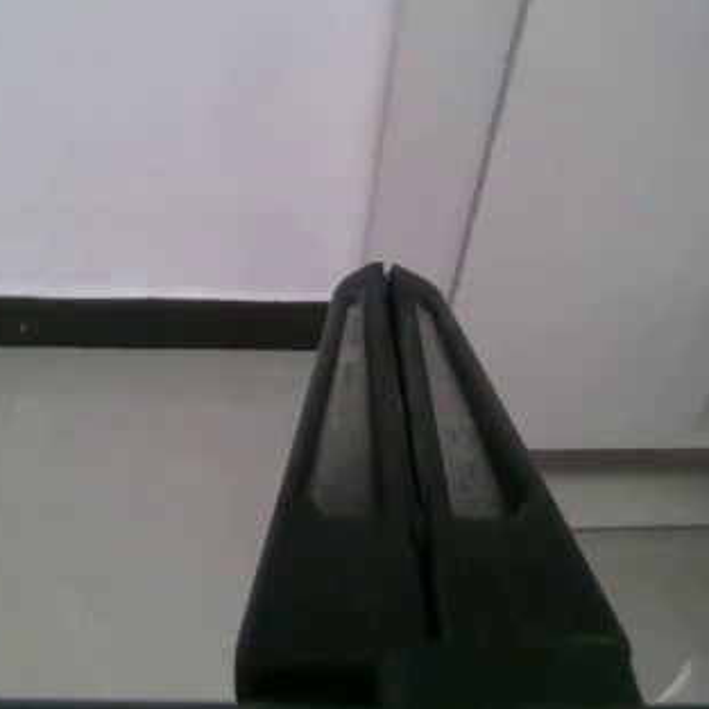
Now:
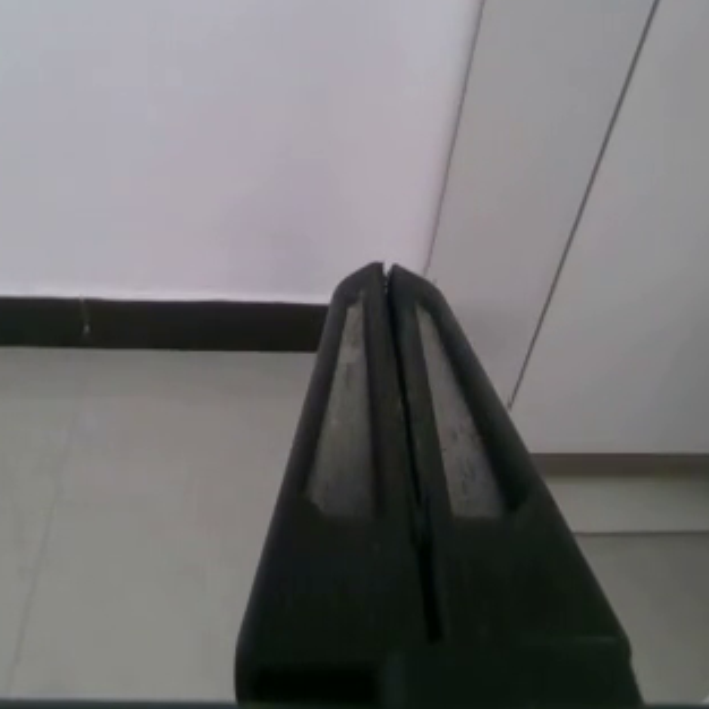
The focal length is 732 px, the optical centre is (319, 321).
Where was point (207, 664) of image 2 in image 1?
[125, 664]
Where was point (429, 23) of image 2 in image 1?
[350, 17]
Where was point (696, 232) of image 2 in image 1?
[600, 224]
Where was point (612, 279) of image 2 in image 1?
[518, 272]
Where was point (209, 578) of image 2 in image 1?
[133, 578]
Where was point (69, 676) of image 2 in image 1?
out of view
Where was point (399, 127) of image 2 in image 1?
[326, 123]
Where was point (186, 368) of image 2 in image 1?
[122, 366]
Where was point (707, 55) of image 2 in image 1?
[592, 44]
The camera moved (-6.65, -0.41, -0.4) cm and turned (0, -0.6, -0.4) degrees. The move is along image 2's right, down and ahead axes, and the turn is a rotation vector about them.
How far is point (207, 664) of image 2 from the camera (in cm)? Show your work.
Same point in image 1: (125, 664)
Lens distortion: small
Without the rotation = (125, 664) rotated by (0, 0.6, 0.4) degrees = (131, 662)
Parallax in x = 131 - 207 = -76 px
Pixels from centre = 131 - 319 = -188 px
Depth = (focal length * move right - pixels from centre * move ahead) / parallax = (732 * (-6.65) - (-188) * (-0.4)) / (-76) = (-4867.8 - 75.2) / (-76) = -4943 / (-76) = 65.0 cm
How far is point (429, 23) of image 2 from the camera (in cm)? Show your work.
Same point in image 1: (350, 17)
Lens distortion: small
Without the rotation = (350, 17) rotated by (0, 0.6, 0.4) degrees = (360, 17)
Parallax in x = 360 - 429 = -69 px
Pixels from centre = 360 - 319 = 41 px
Depth = (focal length * move right - pixels from centre * move ahead) / parallax = (732 * (-6.65) - 41 * (-0.4)) / (-69) = (-4867.8 - (-16.4)) / (-69) = -4851.4 / (-69) = 70.3 cm
